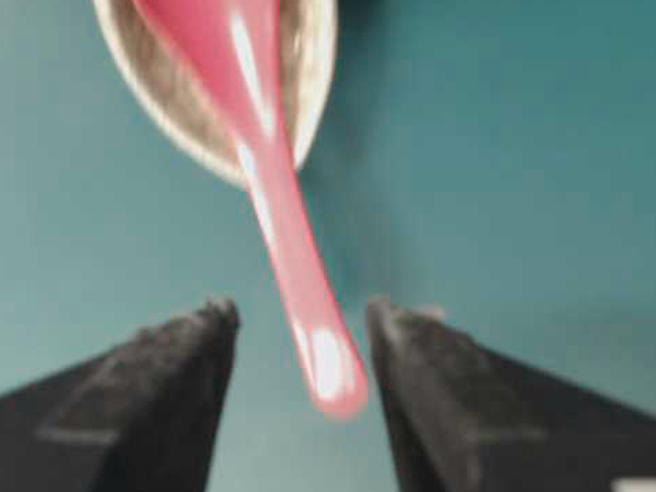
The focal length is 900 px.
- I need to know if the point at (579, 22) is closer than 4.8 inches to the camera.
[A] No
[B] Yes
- [A] No
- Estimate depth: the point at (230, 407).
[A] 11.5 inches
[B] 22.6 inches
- [A] 11.5 inches
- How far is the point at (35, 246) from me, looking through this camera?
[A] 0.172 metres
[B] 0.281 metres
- [B] 0.281 metres
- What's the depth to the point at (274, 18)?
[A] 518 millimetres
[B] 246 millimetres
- [B] 246 millimetres
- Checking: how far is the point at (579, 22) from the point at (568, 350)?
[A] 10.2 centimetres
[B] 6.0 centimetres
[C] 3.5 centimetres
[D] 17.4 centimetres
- [A] 10.2 centimetres
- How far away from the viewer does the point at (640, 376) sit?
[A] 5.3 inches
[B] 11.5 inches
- [B] 11.5 inches
